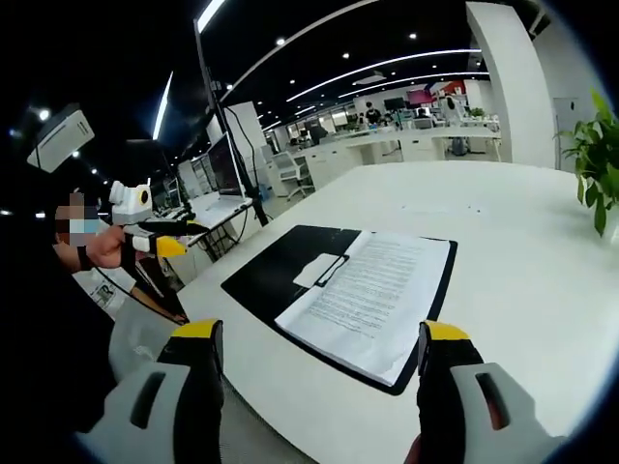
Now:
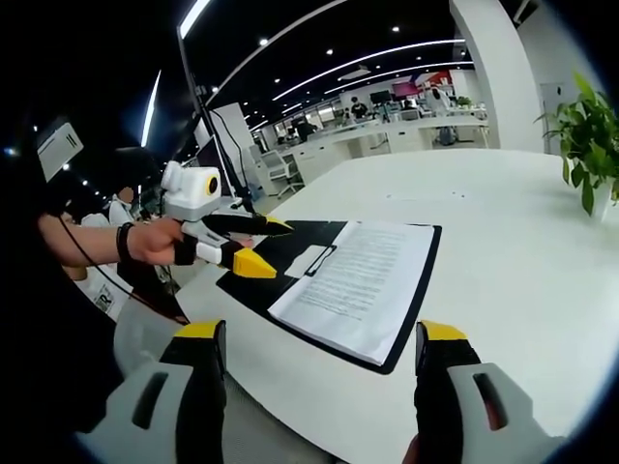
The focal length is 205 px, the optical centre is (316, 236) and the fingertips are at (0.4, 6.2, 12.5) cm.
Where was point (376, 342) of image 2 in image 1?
[388, 362]
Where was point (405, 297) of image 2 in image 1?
[419, 314]
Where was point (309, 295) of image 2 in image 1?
[320, 307]
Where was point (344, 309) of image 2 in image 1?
[356, 325]
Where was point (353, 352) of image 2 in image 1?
[364, 371]
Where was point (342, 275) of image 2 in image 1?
[355, 288]
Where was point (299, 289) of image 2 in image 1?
[308, 300]
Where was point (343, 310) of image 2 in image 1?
[355, 326]
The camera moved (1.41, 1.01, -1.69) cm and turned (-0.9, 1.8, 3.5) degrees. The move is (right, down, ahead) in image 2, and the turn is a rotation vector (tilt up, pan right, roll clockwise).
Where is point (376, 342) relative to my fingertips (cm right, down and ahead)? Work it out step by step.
Match in image 1: (388, 362)
Lens distortion: too large to triangulate
Depth by eye ≈ 22.4 cm
Right of the camera ≈ 7.5 cm
Down from the camera ≈ 13.3 cm
Offset = (right, down, depth) - fingertips = (7.5, 13.3, 22.4) - (0.4, 6.2, 12.5) = (7.1, 7.1, 9.9) cm
Between the fingers? no
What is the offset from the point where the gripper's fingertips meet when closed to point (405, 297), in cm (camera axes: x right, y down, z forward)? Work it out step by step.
Match in image 1: (419, 314)
Lens distortion: too large to triangulate
Depth by eye ≈ 26.9 cm
Right of the camera ≈ 12.9 cm
Down from the camera ≈ 8.9 cm
Offset = (right, down, depth) - fingertips = (12.9, 8.9, 26.9) - (0.4, 6.2, 12.5) = (12.5, 2.7, 14.4) cm
Between the fingers? no
